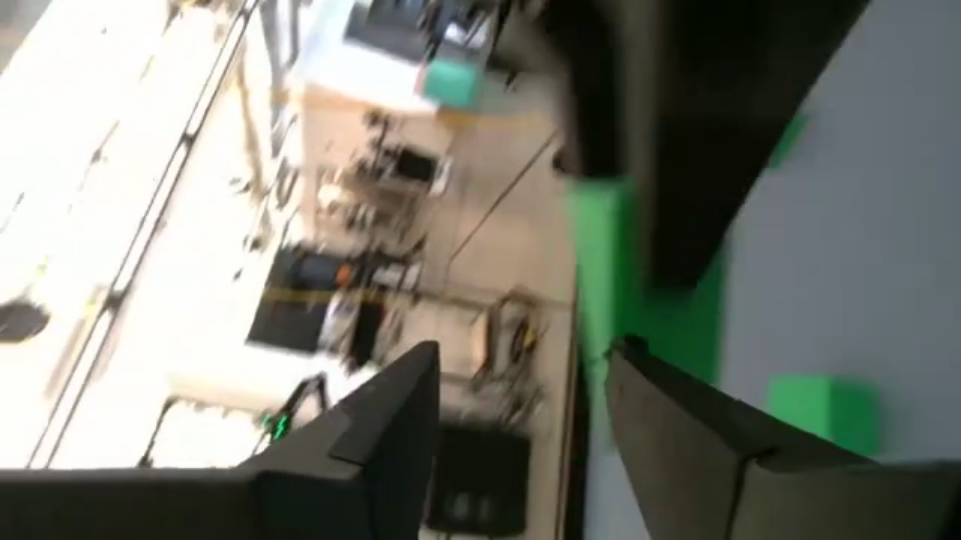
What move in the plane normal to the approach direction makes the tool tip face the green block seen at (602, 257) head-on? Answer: Shift 1.5cm right and 2.3cm up.
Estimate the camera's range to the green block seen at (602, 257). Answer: Roughly 10.5cm.
